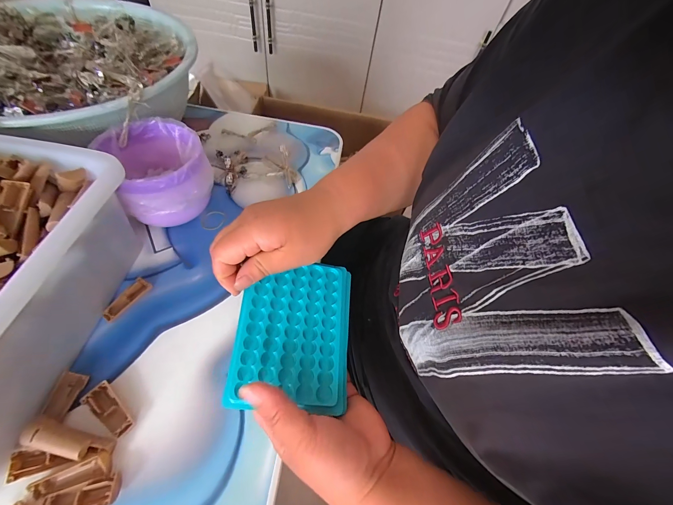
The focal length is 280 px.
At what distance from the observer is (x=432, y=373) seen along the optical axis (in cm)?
20.6

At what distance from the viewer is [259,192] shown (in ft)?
1.360

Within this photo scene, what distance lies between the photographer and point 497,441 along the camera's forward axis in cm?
16.6

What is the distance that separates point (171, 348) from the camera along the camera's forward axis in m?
0.285

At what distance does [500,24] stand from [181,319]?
1276 mm

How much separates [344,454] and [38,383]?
26.5 cm

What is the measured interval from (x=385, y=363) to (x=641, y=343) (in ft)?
0.816

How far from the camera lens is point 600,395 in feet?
0.426

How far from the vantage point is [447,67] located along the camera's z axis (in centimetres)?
109.2

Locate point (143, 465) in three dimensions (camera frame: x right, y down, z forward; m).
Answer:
(-0.159, 0.176, 0.233)

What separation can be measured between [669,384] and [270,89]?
1357 millimetres

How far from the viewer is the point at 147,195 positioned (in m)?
0.293

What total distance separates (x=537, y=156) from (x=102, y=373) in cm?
40.0

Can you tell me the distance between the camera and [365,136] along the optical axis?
80.2cm

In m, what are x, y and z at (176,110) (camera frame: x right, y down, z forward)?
(-0.229, -0.203, 0.404)

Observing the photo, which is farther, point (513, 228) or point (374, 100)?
point (374, 100)

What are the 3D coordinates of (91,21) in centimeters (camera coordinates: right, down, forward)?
(-37.5, -35.4, 43.3)

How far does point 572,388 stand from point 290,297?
197mm

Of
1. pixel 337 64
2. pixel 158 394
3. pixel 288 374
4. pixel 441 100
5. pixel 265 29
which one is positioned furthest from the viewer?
pixel 337 64

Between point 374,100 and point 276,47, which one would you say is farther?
point 374,100

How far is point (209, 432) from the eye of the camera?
0.253m

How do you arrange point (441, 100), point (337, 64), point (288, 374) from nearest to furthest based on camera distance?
point (288, 374)
point (441, 100)
point (337, 64)

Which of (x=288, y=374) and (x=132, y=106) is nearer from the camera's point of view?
(x=288, y=374)
